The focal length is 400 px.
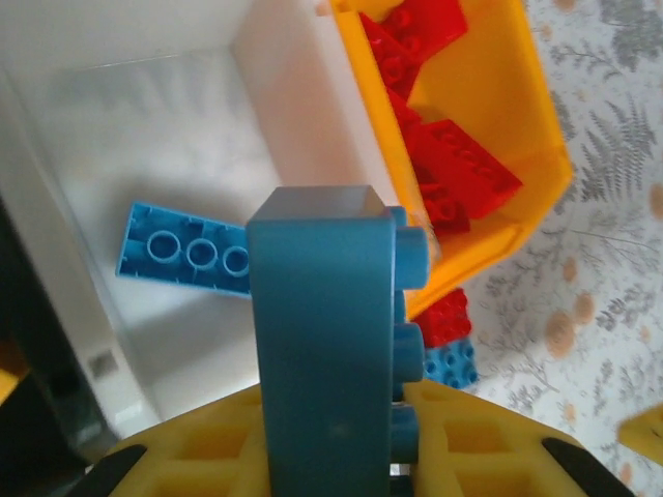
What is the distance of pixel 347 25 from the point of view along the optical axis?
156mm

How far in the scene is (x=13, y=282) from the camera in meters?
0.10

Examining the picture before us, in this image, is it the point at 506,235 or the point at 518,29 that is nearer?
the point at 518,29

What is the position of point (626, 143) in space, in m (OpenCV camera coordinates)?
(0.291, -0.106, 0.399)

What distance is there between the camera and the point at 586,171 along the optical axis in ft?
1.19

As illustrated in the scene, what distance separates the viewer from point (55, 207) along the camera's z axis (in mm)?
108

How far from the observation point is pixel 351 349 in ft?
0.19

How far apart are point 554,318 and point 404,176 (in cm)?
24.3

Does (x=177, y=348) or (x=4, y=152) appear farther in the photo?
(x=177, y=348)

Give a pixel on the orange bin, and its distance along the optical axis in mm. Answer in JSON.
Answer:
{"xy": [513, 93], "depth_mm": 223}

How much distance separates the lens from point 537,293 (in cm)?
32.2

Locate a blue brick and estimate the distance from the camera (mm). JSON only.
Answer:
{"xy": [321, 331], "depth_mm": 57}

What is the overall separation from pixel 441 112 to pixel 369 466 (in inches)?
9.77

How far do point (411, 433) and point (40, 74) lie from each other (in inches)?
7.86

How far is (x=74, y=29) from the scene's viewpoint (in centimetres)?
15.0

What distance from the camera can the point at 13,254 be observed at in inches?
4.08

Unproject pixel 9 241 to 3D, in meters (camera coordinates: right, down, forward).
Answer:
(-0.084, -0.002, 0.103)

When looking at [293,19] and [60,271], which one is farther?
[293,19]

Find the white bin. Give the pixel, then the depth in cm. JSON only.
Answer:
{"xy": [123, 124], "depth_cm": 18.5}
